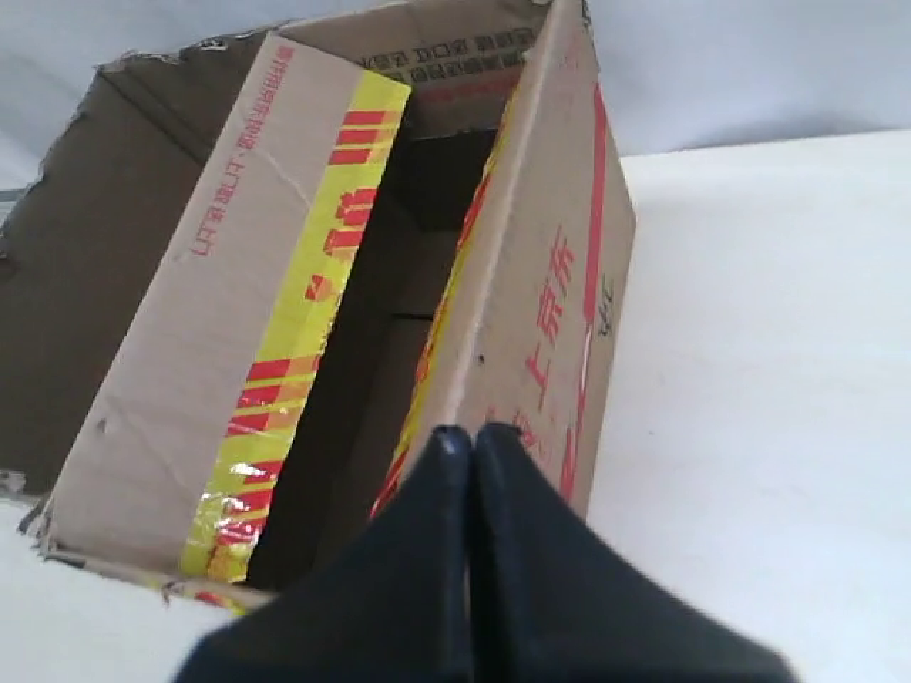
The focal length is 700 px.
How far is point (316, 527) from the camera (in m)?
0.46
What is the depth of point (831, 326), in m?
0.40
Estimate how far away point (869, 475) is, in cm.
36.0
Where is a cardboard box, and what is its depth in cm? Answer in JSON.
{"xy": [264, 399], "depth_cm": 33.0}
